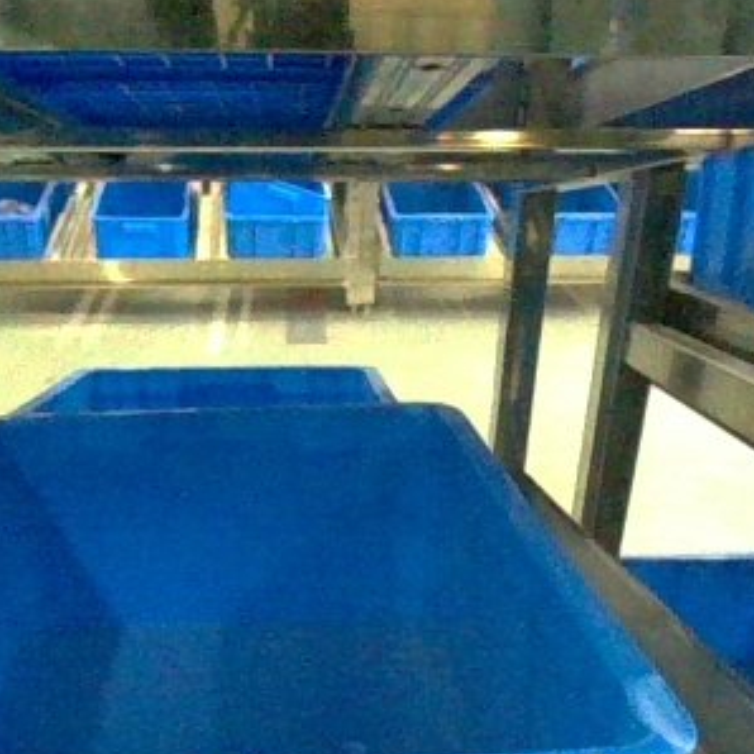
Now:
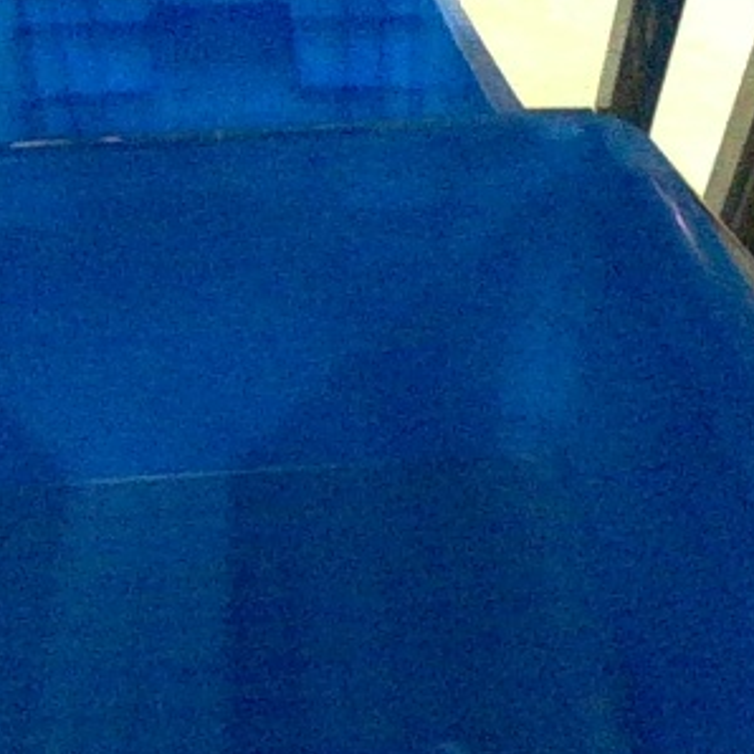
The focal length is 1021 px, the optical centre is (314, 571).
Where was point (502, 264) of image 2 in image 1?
[390, 484]
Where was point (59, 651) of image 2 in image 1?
[109, 706]
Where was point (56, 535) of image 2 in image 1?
[109, 652]
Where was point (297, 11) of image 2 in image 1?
[280, 389]
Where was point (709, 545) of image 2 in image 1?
[486, 583]
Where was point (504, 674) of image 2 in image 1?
[394, 715]
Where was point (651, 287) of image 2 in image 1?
[459, 473]
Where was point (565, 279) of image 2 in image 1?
[426, 491]
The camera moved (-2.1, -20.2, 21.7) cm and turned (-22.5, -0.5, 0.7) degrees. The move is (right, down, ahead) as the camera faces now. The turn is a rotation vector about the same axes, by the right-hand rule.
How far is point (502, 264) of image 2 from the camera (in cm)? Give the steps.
Same point in image 1: (390, 484)
Lens distortion: small
Without the rotation = (390, 484) rotated by (22.5, 0.5, -0.7) degrees = (405, 41)
Disparity in y = 41 - 264 = -223 px
Pixels from centre = 41 - 571 = -530 px
Depth = (focal length · move down - pixels from centre · move ahead) / disparity = (1021 · (-20.2) - (-530) · 21.7) / (-223) = (-20624.2 - (-11501)) / (-223) = -9123.2 / (-223) = 40.9 cm
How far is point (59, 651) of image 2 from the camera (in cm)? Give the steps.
Same point in image 1: (109, 706)
Lens distortion: small
Without the rotation = (109, 706) rotated by (22.5, 0.5, -0.7) degrees = (112, 301)
Disparity in y = 301 - 651 = -350 px
Pixels from centre = 301 - 571 = -270 px
Depth = (focal length · move down - pixels from centre · move ahead) / disparity = (1021 · (-20.2) - (-270) · 21.7) / (-350) = (-20624.2 - (-5859)) / (-350) = -14765.2 / (-350) = 42.2 cm
